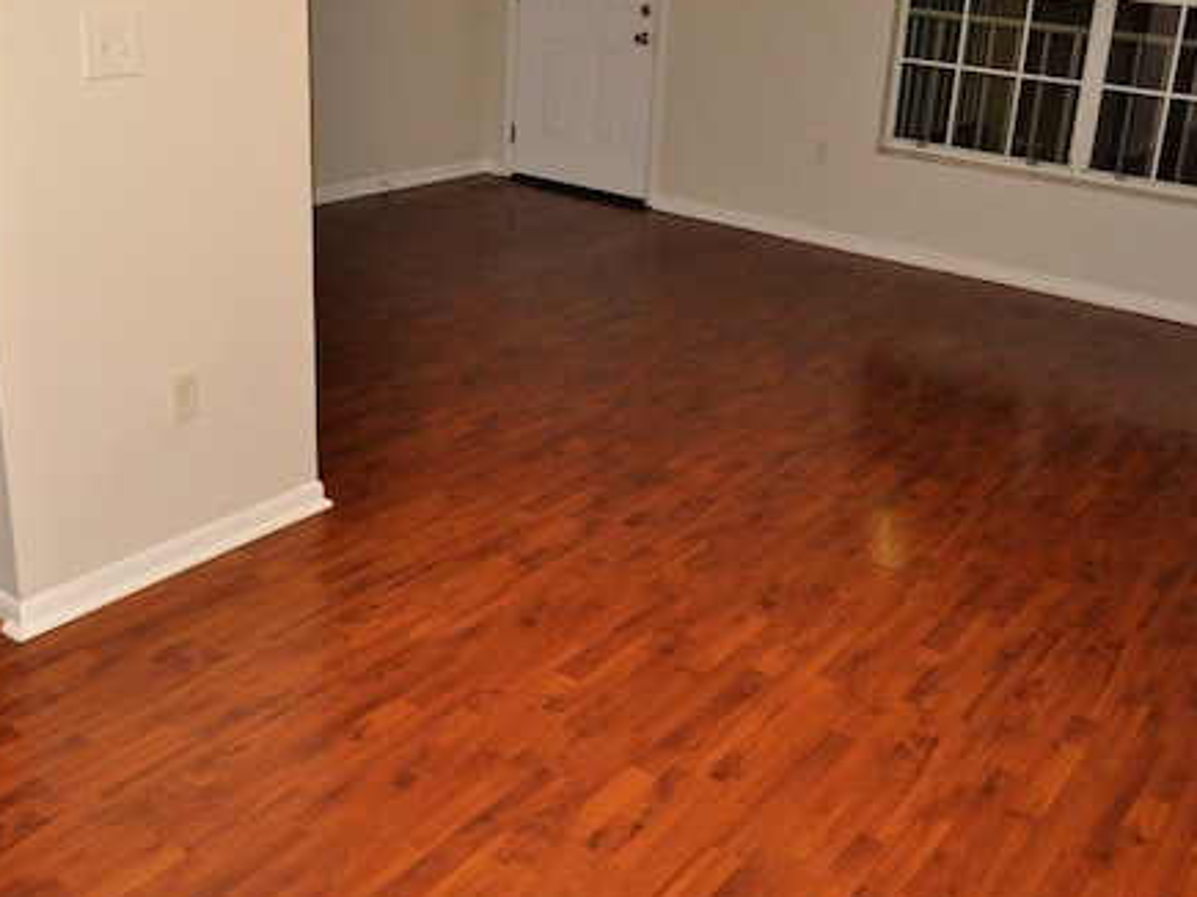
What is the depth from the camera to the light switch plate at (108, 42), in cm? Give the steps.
Edges: (112, 13), (112, 78)
Real size across the line of sight: about 13.2 cm
Apparent size = 78 - 13 = 65 px
Focal length: about 1340 px
Distance from the camera = focal length * real size / apparent size = 1340 * 13.2 / 65 = 272.1 cm
